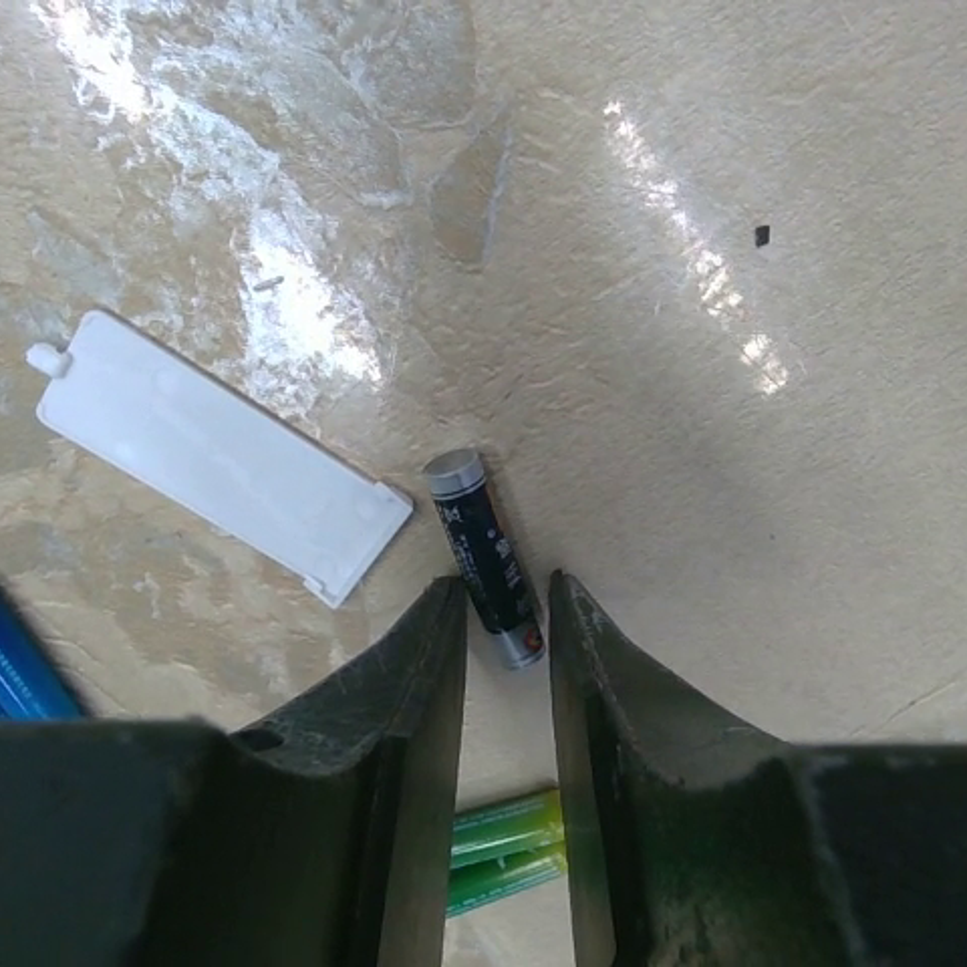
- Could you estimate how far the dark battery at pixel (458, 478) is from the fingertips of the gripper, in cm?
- approx. 2.7 cm
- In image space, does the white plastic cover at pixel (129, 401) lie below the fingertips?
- no
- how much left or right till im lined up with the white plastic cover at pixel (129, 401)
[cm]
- left 6.3 cm
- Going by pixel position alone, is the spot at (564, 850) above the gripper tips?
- no
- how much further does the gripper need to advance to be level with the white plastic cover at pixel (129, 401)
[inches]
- approx. 0.6 in
